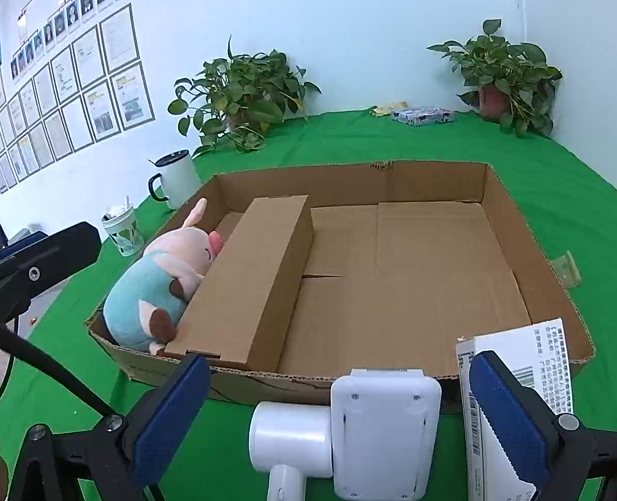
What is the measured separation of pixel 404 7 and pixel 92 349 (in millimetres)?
1273

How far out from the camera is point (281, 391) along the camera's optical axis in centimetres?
24.5

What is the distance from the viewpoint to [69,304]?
0.480m

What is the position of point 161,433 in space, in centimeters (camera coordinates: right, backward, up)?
(-4.1, -6.8, -4.9)

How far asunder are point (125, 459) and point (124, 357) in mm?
283

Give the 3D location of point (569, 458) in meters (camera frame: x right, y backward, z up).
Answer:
(0.059, -0.041, -0.049)

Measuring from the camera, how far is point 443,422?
0.235 metres

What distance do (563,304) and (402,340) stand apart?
17.7 cm

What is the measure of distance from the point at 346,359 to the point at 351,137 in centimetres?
73.2

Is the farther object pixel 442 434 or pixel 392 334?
pixel 392 334

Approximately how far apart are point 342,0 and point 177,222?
975 mm

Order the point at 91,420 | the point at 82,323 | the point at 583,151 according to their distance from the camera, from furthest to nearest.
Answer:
1. the point at 583,151
2. the point at 82,323
3. the point at 91,420

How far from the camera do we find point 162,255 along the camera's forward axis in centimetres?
34.5

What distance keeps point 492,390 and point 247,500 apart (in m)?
0.239

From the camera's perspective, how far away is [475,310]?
0.317 m

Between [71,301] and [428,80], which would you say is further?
[428,80]

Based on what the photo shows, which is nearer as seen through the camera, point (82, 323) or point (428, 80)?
point (82, 323)

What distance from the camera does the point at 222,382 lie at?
0.864ft

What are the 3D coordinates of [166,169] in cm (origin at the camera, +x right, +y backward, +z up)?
(-33.1, -66.0, 18.7)

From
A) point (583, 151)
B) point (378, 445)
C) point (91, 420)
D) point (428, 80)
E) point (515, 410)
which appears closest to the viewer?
point (515, 410)

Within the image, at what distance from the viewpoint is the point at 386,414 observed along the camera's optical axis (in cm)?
17.8

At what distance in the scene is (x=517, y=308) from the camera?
30.2 cm

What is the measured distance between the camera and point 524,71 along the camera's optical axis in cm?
66.3
